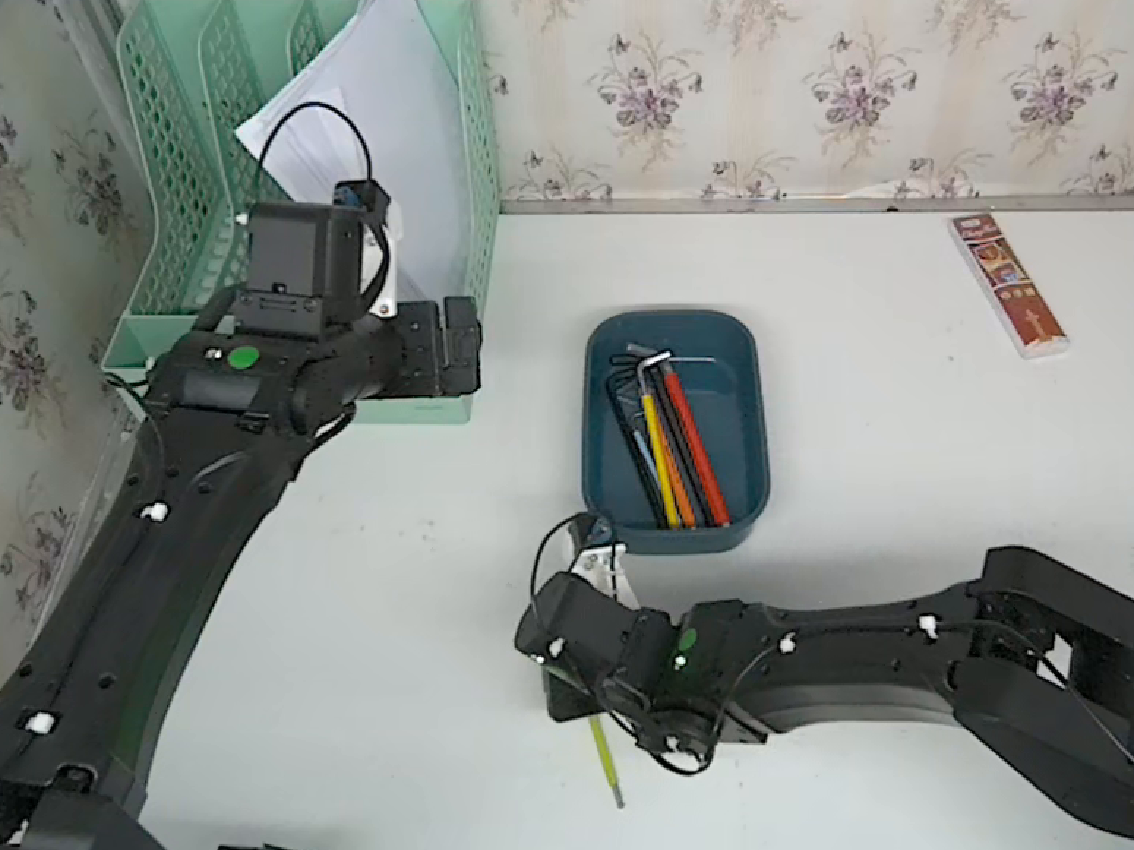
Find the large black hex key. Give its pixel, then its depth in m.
(625, 392), 1.064 m
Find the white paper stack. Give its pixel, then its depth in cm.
(379, 100), 94.9 cm
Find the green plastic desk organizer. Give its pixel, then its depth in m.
(198, 66), 0.999 m
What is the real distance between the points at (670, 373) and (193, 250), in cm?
53.7
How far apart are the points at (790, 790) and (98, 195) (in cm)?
87.4
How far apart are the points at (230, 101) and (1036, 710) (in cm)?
91.3
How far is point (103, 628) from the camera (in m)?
0.444
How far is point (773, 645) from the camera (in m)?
0.617
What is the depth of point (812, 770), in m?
0.839
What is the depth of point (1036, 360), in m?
1.087
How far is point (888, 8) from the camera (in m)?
1.092
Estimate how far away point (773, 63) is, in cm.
114.9
